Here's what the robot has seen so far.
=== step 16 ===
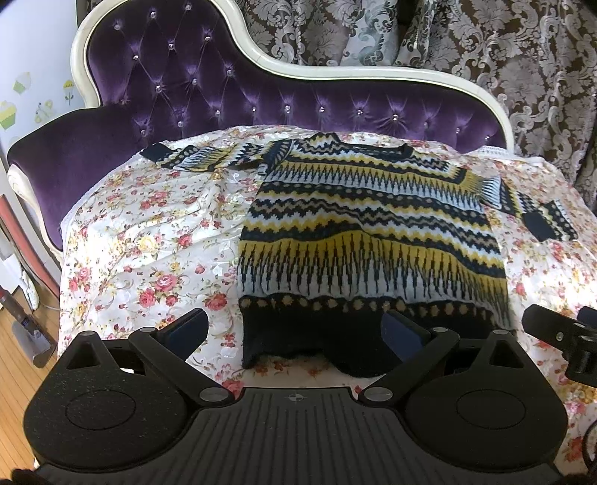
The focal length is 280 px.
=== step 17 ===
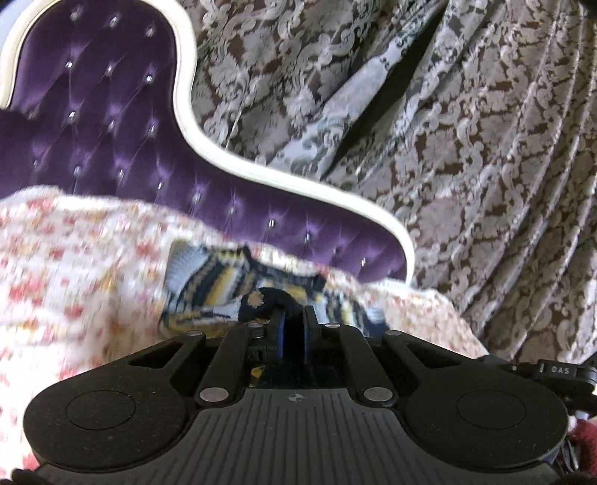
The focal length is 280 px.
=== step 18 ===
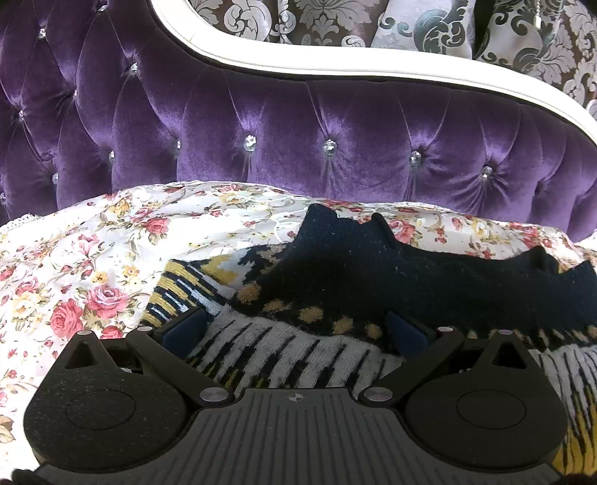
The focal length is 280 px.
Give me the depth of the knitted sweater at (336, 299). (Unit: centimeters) 13.5 centimeters
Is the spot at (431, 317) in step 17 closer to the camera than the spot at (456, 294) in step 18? no
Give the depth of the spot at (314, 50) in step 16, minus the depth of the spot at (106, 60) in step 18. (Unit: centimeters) 38.3 centimeters
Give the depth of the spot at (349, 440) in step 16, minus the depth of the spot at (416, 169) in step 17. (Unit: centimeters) -63.9 centimeters
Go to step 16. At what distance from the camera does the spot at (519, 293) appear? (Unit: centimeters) 29.1 centimeters
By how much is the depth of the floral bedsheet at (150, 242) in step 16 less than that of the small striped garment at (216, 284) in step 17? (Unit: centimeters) 5.7 centimeters
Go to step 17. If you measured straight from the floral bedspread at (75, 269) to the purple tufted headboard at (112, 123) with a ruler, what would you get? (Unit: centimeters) 34.7 centimeters
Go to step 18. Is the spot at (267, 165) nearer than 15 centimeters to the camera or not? no
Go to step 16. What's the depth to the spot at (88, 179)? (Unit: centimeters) 46.1 centimeters
